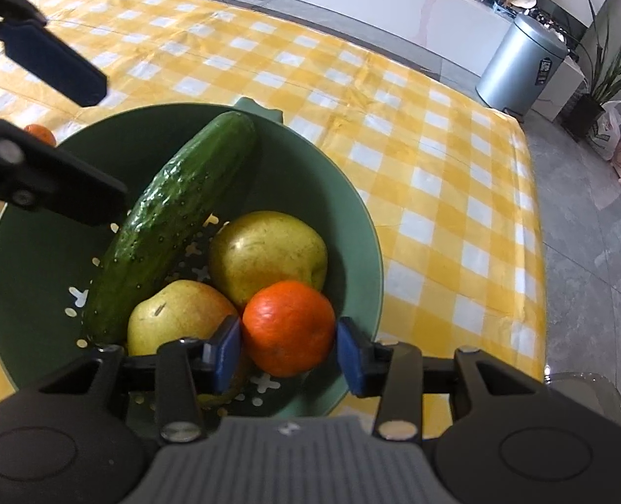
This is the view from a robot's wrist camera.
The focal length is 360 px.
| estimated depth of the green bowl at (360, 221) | 19.4 cm |
